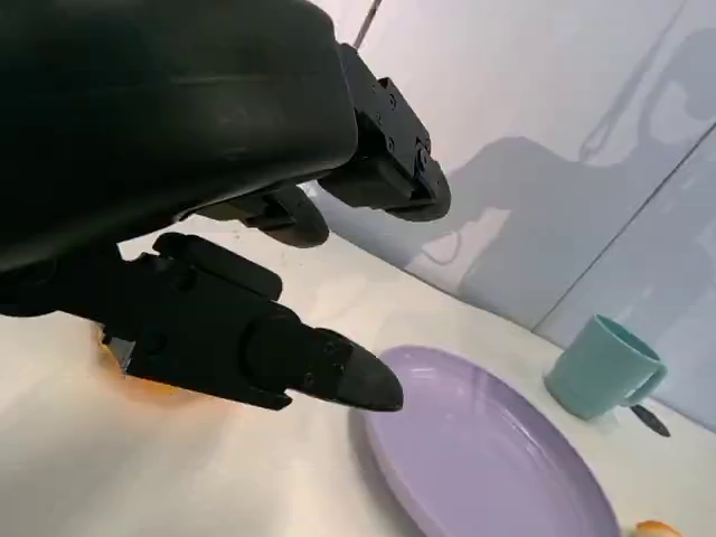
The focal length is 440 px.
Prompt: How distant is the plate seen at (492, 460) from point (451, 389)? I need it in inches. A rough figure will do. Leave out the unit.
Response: 3

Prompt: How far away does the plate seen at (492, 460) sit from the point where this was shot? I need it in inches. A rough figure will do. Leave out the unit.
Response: 12

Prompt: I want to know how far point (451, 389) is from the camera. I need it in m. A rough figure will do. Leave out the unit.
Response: 0.36

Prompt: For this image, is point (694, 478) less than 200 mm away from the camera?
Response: No.

